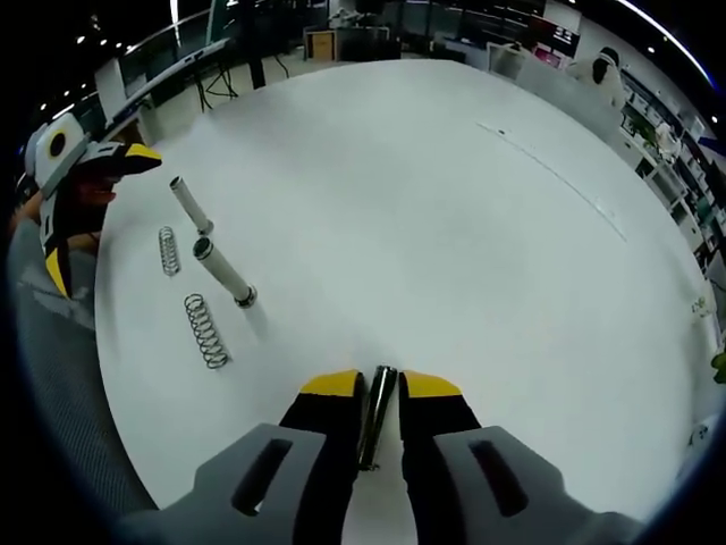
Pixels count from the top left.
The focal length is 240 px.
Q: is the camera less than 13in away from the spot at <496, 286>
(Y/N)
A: Y
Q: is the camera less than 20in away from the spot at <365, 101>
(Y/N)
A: Y
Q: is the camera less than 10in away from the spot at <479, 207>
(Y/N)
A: Y
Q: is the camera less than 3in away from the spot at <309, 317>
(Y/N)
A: N
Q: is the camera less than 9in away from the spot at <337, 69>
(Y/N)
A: N
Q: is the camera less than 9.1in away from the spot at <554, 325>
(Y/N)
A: Y
